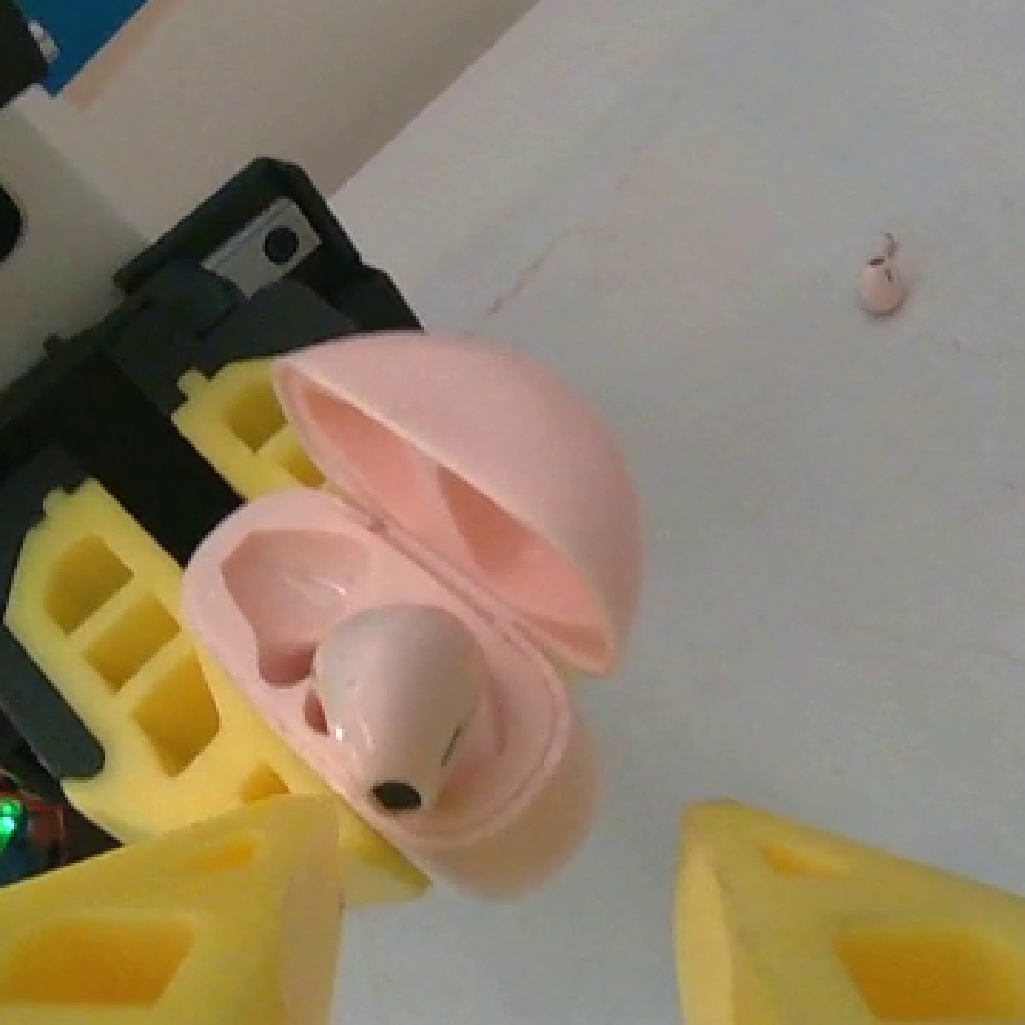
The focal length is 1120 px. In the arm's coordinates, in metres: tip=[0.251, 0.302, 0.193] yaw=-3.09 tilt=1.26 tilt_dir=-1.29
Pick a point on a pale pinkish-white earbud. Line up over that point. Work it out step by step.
Pale pinkish-white earbud: pixel (400, 670)
Going straight down, the gripper lands at: (508, 849)
Gap right in the picture ≈ -0.001 m
Gap up in the picture ≈ 0.012 m
Picture right, in the arm's axes = (cos(yaw), sin(yaw)) = (cos(-3.09), sin(-3.09)) = (-0.999, -0.052)
Picture up, in the arm's axes = (-sin(yaw), cos(yaw)) = (0.052, -0.999)
Move = gap right × picture right + gap up × picture up = -0.001 × (-0.999, -0.052) + 0.012 × (0.052, -0.999) = (0.002, -0.012) m
Target = tip + move = (0.251, 0.302) + (0.002, -0.012) = (0.253, 0.290) m
Distance to move = √(0.002² + (-0.012)²) = 0.012 m
Already lined up (within 0.02 m)? 0.012 < 0.02, so yes
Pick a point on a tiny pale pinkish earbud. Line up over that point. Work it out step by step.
Tiny pale pinkish earbud: pixel (881, 286)
Going straight down, the gripper lands at: (508, 849)
Gap right in the picture ≈ 0.019 m
Gap up in the picture ≈ 0.223 m
Picture right, in the arm's axes = (cos(yaw), sin(yaw)) = (cos(-3.09), sin(-3.09)) = (-0.999, -0.052)
Picture up, in the arm's axes = (-sin(yaw), cos(yaw)) = (0.052, -0.999)
Move = gap right × picture right + gap up × picture up = 0.019 × (-0.999, -0.052) + 0.223 × (0.052, -0.999) = (-0.007, -0.224) m
Target = tip + move = (0.251, 0.302) + (-0.007, -0.224) = (0.244, 0.078) m
Distance to move = √((-0.007)² + (-0.224)²) = 0.224 m
Already lined up (within 0.02 m)? 0.224 ≥ 0.02, so no
